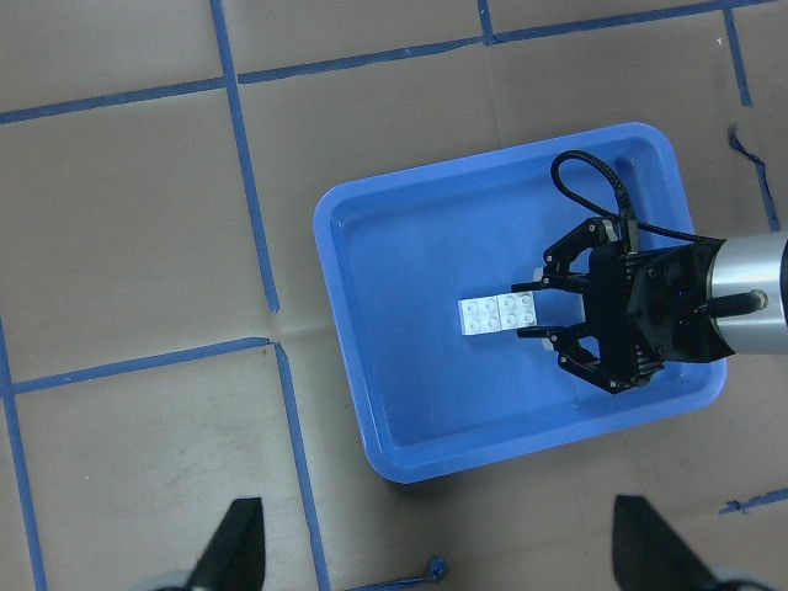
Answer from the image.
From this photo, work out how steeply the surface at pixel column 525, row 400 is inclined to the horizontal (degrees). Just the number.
0
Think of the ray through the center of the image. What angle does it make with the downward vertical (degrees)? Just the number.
4
